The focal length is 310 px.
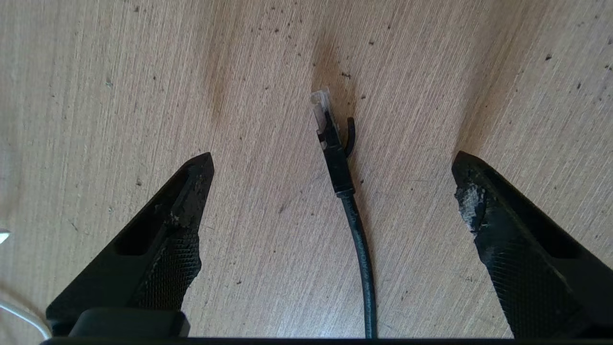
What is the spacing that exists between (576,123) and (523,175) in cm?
2.8

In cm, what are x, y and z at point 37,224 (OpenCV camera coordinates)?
(-15.6, 2.8, 17.9)

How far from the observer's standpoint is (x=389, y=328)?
0.167 m

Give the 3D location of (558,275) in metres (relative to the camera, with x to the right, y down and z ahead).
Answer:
(0.053, 0.021, 0.066)

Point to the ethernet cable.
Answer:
[357, 230]

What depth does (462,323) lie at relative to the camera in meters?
0.159

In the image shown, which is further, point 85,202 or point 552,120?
point 85,202

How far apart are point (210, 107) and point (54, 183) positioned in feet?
0.337

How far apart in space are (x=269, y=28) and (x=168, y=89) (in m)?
0.056

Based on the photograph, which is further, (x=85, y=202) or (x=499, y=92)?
(x=85, y=202)

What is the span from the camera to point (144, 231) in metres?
0.080

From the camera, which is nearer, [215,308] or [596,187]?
[596,187]

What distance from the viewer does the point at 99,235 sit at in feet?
0.574

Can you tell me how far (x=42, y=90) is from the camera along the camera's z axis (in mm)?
156

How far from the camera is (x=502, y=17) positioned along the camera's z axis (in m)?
0.122

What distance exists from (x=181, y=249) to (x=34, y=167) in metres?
0.144

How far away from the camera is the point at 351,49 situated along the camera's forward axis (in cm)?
13.3

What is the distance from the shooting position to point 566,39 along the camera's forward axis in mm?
120
